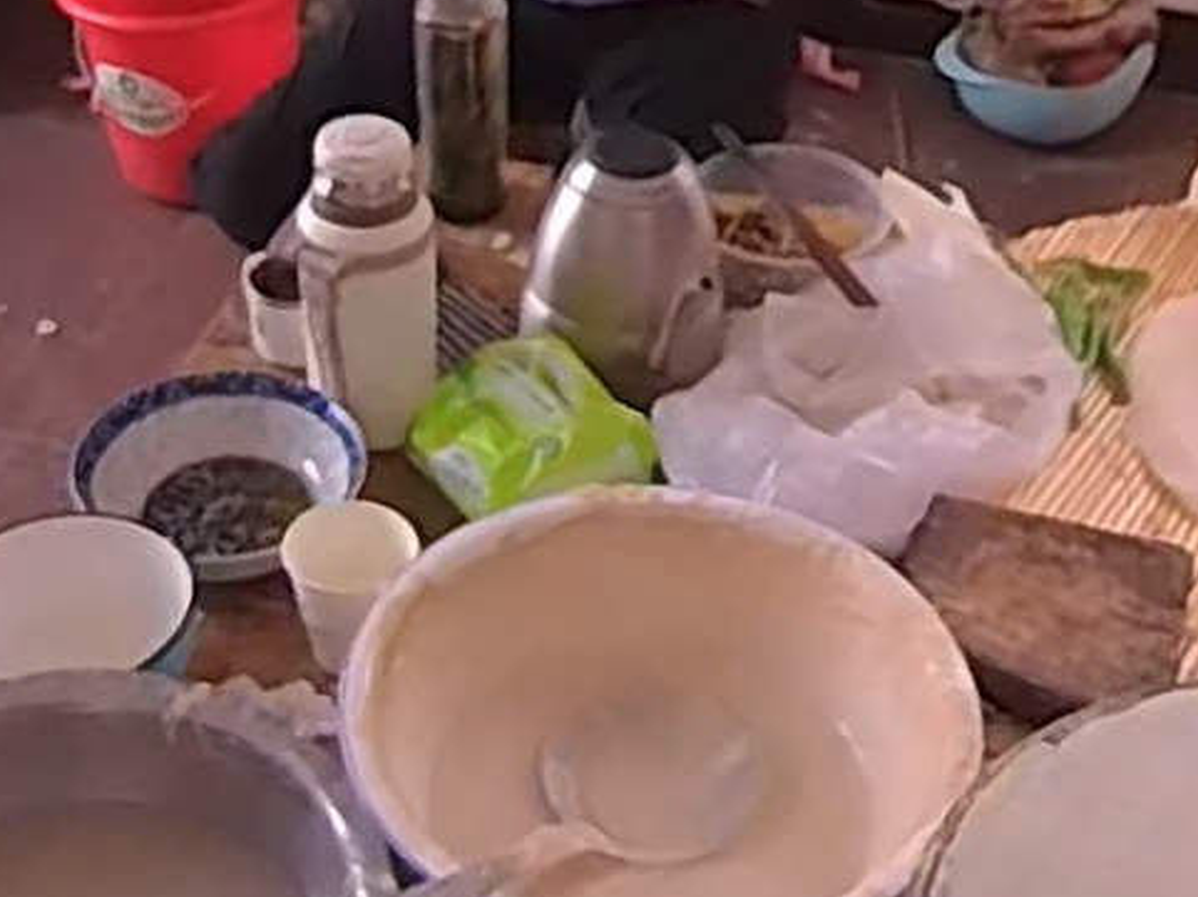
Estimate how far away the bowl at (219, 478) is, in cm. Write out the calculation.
Endpoints: (68, 478), (365, 478)
Physical size ≈ 17.3 cm
Size in the image = 365 − 68 = 297 px
Focal length ≈ 1660 px
Depth = focal length × physical size ÷ size in the image = 1660 × 17.3 ÷ 297 = 96.7 cm
